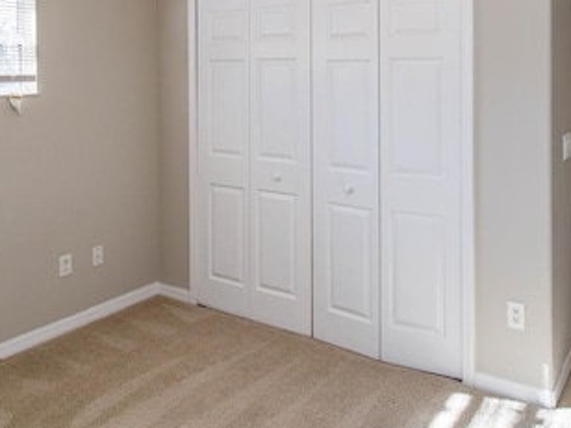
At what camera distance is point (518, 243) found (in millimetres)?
2805

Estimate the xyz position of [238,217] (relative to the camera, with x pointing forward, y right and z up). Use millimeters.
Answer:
(3869, -267, -16)

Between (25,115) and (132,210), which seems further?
(132,210)

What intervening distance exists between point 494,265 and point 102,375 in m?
1.91

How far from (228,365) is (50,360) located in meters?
0.91

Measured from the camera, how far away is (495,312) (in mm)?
2912

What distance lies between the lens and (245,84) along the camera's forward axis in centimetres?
369

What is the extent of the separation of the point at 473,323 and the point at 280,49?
1.73m

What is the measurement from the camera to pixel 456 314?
3017 mm

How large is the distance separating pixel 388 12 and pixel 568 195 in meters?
1.24

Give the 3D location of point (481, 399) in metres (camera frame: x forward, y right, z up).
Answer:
(2.88, 0.87, -0.82)

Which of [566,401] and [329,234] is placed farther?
[329,234]

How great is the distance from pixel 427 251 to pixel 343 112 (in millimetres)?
815

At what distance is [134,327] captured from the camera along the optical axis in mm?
3848

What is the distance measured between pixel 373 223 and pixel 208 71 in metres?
1.41

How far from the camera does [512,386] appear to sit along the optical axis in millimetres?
2888

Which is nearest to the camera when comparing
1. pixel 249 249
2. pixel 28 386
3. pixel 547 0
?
pixel 547 0

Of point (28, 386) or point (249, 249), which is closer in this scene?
point (28, 386)

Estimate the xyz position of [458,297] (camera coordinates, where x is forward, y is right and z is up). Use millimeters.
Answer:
(3000, 808, -385)

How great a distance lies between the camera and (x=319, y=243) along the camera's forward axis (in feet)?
11.5

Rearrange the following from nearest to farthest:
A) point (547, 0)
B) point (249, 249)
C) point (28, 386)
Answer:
point (547, 0) → point (28, 386) → point (249, 249)

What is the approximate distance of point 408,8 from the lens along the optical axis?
2953mm

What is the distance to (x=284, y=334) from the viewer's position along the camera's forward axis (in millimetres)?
3657
